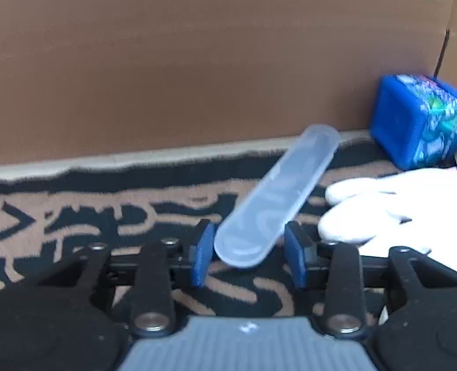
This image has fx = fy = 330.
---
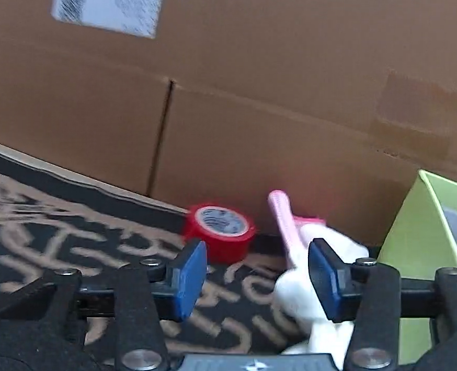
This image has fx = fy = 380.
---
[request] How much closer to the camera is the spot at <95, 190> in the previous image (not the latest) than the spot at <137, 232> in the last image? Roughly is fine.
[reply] 3 cm
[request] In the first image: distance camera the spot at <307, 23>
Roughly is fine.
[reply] 18 cm
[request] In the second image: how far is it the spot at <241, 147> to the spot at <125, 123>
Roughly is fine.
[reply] 9 cm
